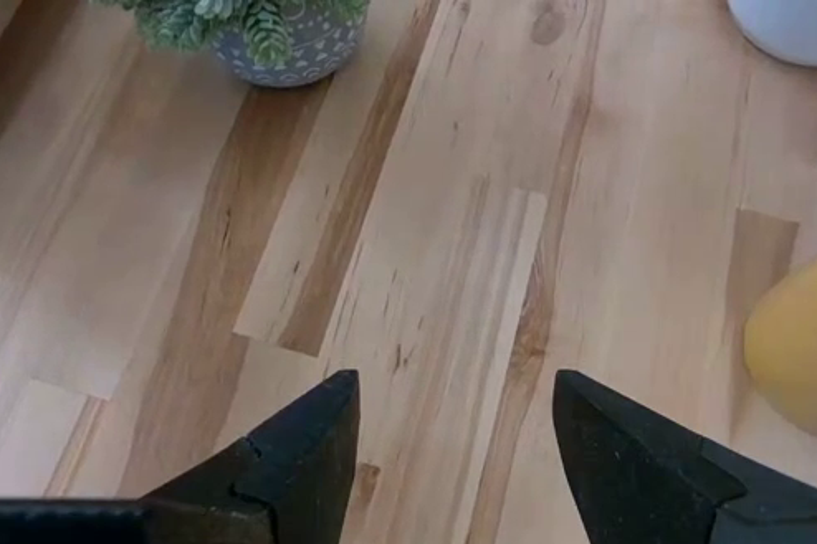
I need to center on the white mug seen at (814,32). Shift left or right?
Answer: Right
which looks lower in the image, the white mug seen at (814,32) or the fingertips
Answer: The fingertips
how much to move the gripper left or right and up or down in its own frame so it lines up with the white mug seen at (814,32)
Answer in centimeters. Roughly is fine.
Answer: 19 cm right, then 9 cm up
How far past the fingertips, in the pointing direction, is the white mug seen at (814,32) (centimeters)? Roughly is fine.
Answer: Around 21 cm
